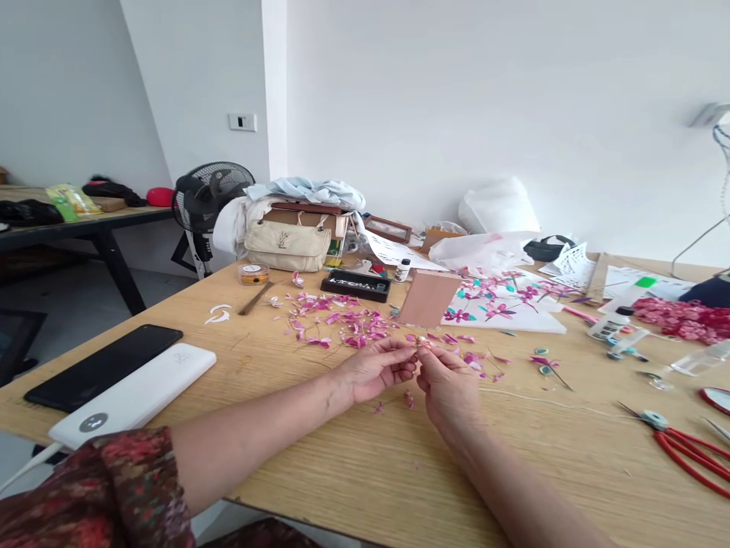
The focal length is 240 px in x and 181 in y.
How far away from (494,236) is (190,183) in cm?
108.0

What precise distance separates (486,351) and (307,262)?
462 mm

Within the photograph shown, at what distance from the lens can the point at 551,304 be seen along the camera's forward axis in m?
0.598

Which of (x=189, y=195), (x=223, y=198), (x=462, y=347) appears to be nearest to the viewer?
(x=462, y=347)

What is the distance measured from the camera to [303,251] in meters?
0.602

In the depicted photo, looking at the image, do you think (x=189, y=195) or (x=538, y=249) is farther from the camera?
(x=538, y=249)

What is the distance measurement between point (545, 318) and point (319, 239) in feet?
1.845

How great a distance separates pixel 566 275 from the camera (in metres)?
0.916

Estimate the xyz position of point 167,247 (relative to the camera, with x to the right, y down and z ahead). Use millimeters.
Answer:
(-1605, -290, 1750)

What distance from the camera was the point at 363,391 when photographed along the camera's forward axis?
27.7 cm

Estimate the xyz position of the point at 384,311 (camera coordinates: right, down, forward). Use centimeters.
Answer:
(3.8, 10.7, 51.5)

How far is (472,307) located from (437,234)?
0.465 meters

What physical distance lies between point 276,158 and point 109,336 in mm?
1071

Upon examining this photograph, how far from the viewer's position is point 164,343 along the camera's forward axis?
1.128 ft

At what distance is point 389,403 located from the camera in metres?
0.317

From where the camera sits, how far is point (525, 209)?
107.8 centimetres

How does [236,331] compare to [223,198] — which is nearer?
[236,331]

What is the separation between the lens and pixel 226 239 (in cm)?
68.7

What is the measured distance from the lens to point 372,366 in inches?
11.39

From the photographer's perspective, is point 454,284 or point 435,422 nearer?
point 435,422

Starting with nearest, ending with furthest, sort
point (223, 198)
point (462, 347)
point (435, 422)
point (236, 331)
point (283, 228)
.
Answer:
point (435, 422)
point (236, 331)
point (462, 347)
point (283, 228)
point (223, 198)

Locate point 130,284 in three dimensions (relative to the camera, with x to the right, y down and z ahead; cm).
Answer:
(-115.8, 7.1, 104.1)

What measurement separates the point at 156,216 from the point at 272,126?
751mm
